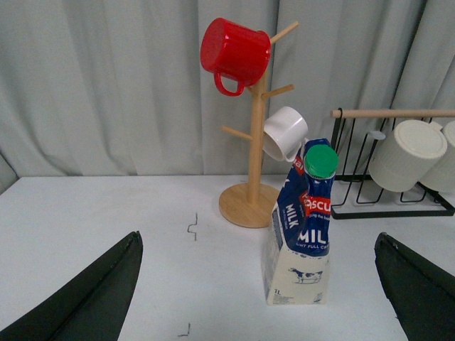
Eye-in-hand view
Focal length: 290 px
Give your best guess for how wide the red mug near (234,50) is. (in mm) 87 millimetres
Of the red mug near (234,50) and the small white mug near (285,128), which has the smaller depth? the red mug
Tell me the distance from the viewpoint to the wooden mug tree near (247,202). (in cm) 51.5 centimetres
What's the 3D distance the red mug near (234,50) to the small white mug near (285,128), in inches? 6.2 inches
